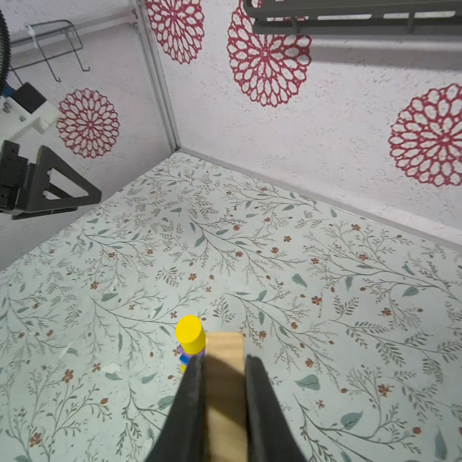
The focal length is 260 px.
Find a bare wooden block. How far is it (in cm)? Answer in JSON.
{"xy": [225, 343], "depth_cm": 9.1}
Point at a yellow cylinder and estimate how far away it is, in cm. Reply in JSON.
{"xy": [189, 329], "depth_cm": 28.2}
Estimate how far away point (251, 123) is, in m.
0.682
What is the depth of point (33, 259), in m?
0.614
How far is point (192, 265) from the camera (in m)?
0.538
